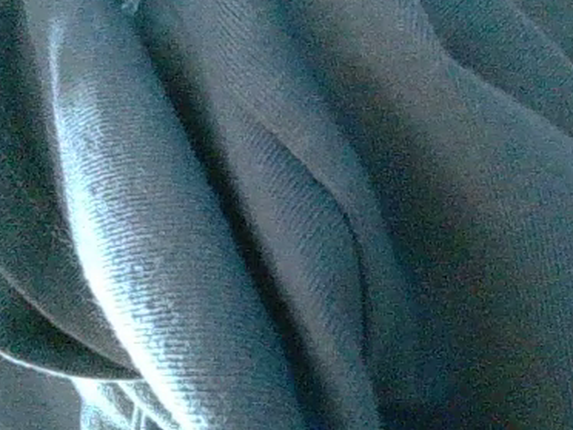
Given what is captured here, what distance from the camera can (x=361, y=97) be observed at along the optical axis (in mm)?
81

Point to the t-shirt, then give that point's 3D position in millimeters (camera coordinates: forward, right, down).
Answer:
(290,256), at (68, 1, 5)

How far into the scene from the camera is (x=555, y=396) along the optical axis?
82 millimetres

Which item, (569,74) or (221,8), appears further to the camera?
(569,74)

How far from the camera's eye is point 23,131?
95mm

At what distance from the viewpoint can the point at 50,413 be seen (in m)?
0.212

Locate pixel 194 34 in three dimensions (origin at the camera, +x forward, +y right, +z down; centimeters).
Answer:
(7.7, -1.1, -2.3)

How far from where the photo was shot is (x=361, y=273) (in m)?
0.075

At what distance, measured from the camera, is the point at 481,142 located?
80mm

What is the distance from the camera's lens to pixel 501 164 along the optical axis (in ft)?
0.264

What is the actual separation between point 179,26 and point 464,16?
5.7 cm

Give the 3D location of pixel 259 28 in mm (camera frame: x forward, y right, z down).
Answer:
(75, -3, -23)

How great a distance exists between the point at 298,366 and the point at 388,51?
41 mm

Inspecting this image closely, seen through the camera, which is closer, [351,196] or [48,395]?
[351,196]

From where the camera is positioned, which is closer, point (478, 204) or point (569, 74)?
point (478, 204)

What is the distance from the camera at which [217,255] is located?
0.067 m

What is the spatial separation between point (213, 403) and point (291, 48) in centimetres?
4.4
